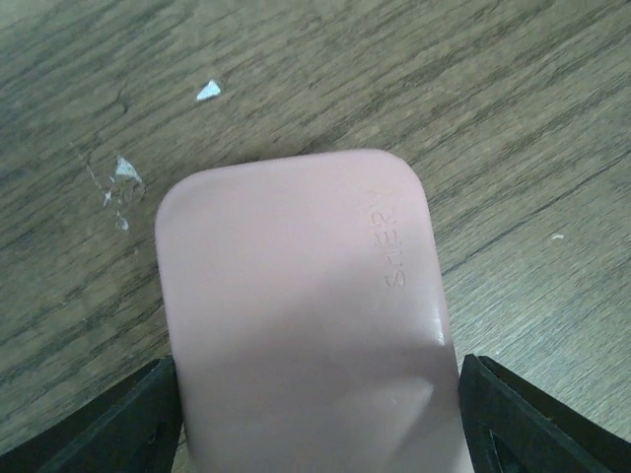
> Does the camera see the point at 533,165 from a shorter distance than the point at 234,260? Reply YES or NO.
NO
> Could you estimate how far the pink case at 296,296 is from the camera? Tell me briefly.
Estimated at 91 millimeters.
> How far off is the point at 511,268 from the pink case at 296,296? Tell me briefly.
About 80 millimeters.
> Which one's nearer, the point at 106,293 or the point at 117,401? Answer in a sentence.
The point at 117,401 is closer to the camera.
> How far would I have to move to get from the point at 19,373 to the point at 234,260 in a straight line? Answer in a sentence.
My estimate is 86 millimeters.
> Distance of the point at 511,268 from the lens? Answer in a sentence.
I'd estimate 129 millimeters.
